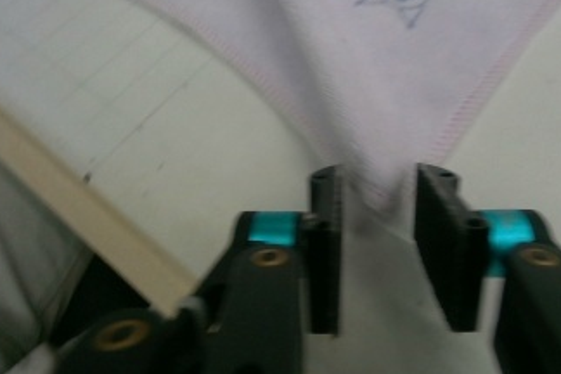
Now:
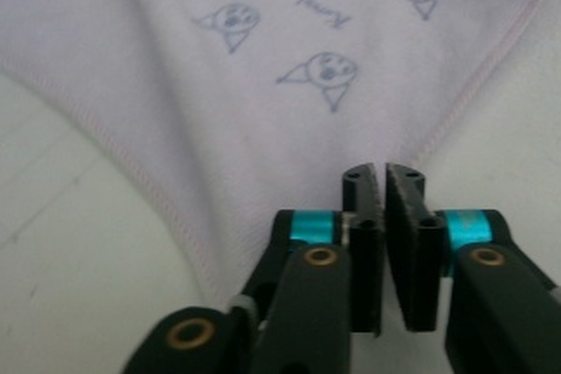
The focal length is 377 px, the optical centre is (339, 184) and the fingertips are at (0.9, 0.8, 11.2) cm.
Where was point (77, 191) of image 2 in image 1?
[185, 93]
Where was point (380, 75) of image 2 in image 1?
[447, 0]
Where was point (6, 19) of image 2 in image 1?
out of view
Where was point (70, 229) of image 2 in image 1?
[184, 122]
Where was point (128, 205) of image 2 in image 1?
[233, 104]
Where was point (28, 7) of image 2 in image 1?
out of view
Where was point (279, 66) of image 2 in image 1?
out of view
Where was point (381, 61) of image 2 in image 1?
out of view
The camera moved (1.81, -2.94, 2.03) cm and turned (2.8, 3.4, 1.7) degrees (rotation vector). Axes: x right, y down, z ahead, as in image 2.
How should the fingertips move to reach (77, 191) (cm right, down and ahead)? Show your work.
Match in image 1: (185, 93)
Lens distortion: small
Corrected for the turn = (185, 93) rotated by (-2.8, -3.4, -1.7) degrees = (158, 115)
Disparity in x = 158 - 77 = 81 px
Pixels from centre = 158 - 339 = -181 px
Depth = (focal length * move right - pixels from centre * move ahead) / disparity = (377 * 1.81 - (-181) * 2.03) / 81 = (682.37 - (-367.43)) / 81 = 1049.8 / 81 = 13.0 cm
Right of the camera: about -9.2 cm
Down from the camera: about 0.2 cm
Offset = (right, down, depth) - fingertips = (-9.2, 0.2, 13.0) - (0.9, 0.8, 11.2) = (-10.1, -0.6, 1.8) cm
Would the fingertips close on that exact spot? no
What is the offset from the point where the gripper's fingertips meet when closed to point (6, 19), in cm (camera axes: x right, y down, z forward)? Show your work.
Match in image 1: out of view, so can't triangulate
Depth by eye: about 17.2 cm
Right of the camera: about -15.4 cm
Down from the camera: about -7.6 cm
Offset = (right, down, depth) - fingertips = (-15.4, -7.6, 17.2) - (0.9, 0.8, 11.2) = (-16.3, -8.4, 6.0) cm
Would the fingertips close on that exact spot? no
